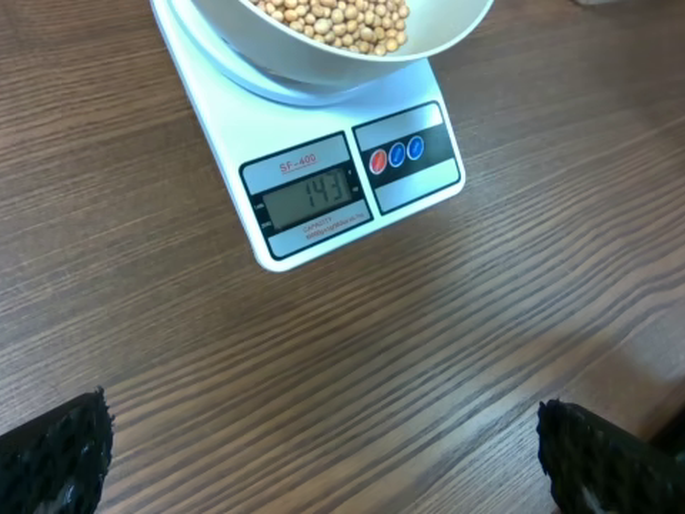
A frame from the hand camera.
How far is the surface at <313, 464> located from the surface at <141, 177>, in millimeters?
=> 186 mm.
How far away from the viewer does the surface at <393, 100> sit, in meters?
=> 0.283 m.
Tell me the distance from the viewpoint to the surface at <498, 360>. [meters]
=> 0.324 m.
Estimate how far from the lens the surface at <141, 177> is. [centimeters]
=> 24.4 cm.
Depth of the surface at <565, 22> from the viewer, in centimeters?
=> 38.5 cm.
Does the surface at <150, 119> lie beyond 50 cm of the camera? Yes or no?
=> No.
